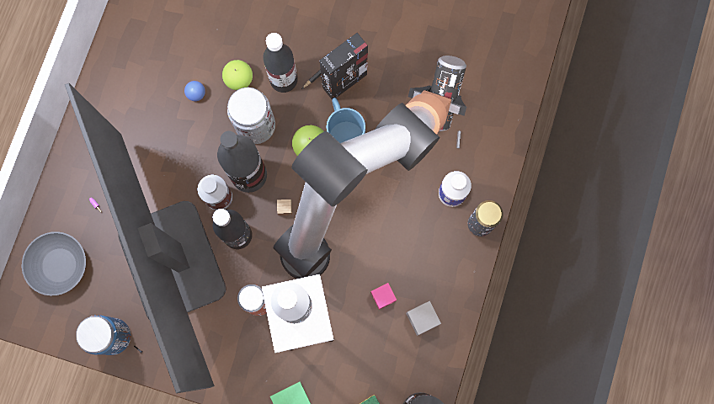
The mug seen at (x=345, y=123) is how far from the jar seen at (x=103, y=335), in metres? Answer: ~0.65 m.
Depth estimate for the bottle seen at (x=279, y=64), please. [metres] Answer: ~1.74 m.
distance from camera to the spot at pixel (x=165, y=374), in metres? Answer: ~1.79 m.
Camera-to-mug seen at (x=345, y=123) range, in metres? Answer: ~1.88 m.
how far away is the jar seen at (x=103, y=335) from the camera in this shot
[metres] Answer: ~1.67 m.
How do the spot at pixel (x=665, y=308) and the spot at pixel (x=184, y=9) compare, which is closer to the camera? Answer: The spot at pixel (x=184, y=9).
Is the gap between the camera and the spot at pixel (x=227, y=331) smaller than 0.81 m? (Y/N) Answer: N.
